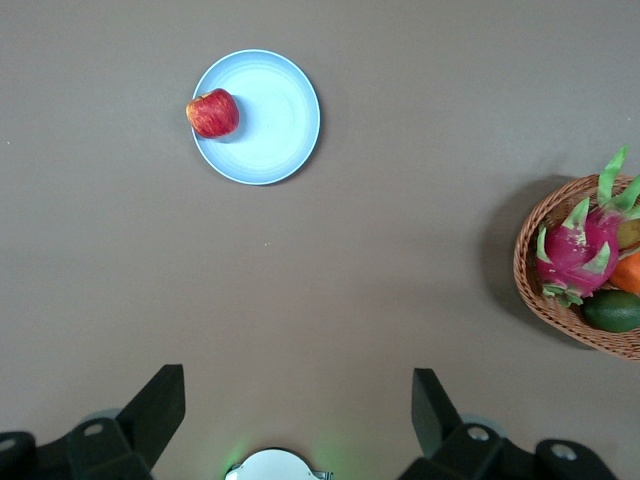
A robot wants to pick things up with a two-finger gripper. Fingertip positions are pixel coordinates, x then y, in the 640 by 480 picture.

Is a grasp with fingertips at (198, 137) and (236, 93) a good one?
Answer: Yes

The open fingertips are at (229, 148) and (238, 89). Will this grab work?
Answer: No

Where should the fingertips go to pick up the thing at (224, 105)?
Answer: [[206, 143], [227, 85]]

